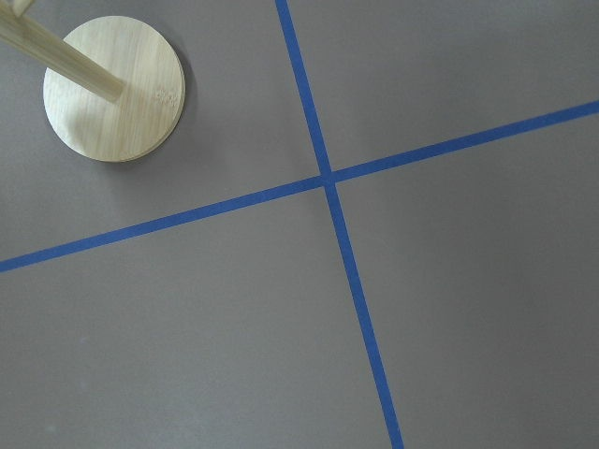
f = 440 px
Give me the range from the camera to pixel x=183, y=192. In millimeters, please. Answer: That's 393 mm.
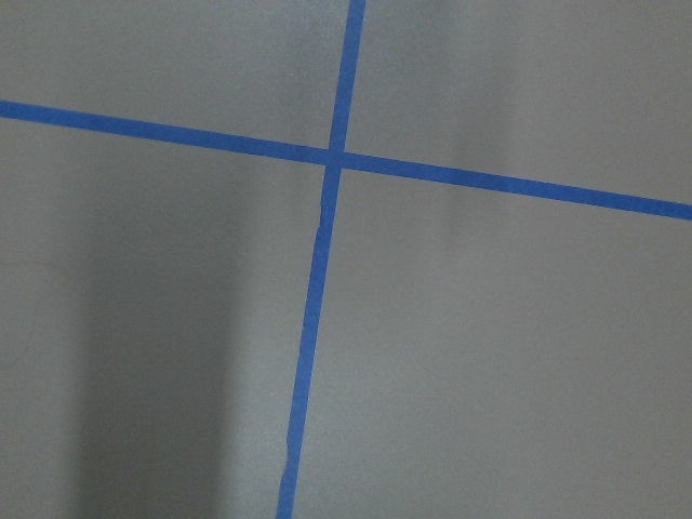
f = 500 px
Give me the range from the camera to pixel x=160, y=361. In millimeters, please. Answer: That's 309 mm.
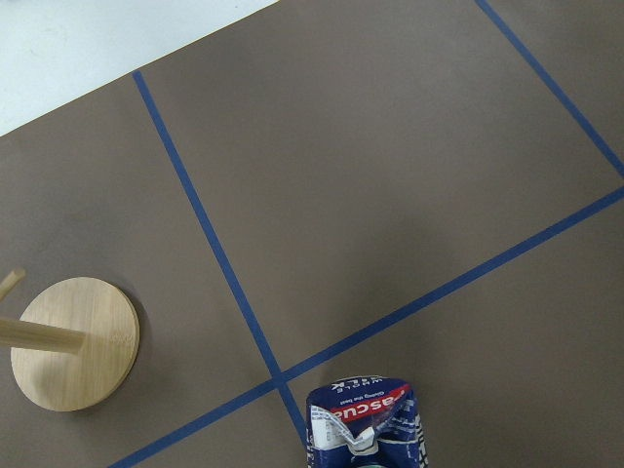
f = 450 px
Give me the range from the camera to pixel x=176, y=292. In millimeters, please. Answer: That's 465 mm.
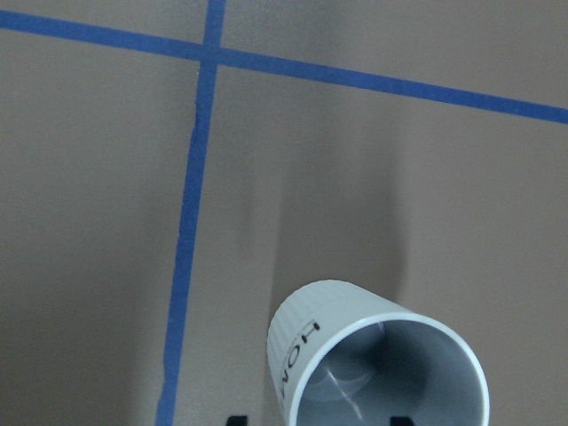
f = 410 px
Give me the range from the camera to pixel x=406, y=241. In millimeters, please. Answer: That's 259 mm.
